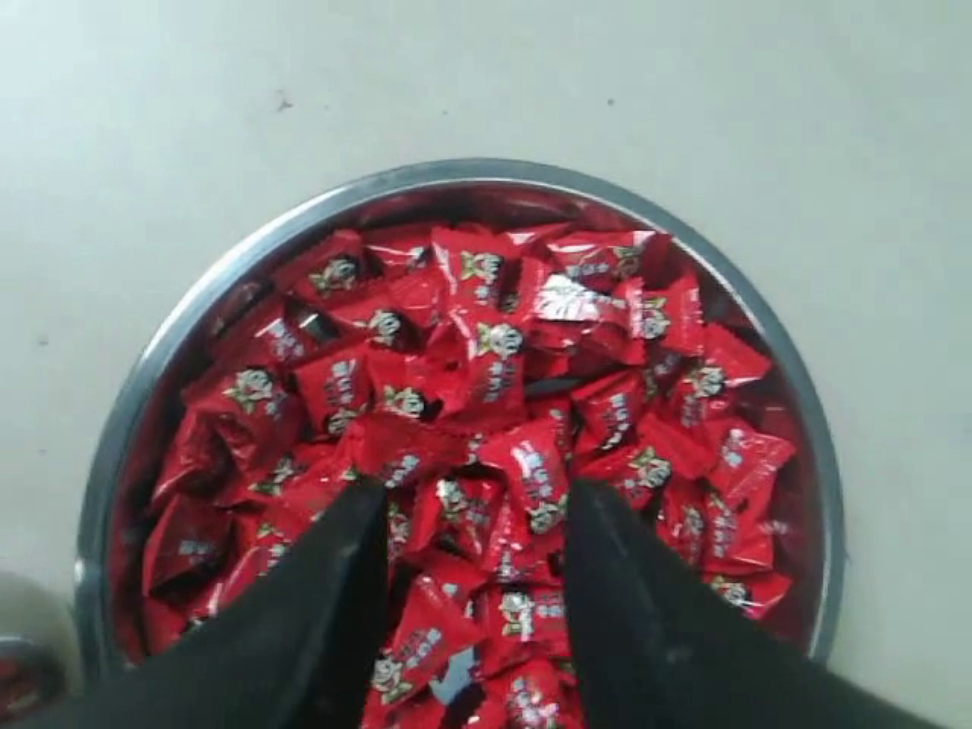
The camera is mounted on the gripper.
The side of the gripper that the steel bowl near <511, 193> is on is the right.
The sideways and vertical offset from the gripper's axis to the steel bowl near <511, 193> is 1.1 cm to the right and 2.8 cm up.
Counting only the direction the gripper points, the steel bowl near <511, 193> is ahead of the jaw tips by 14.9 cm.
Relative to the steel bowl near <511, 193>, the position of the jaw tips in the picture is lower.
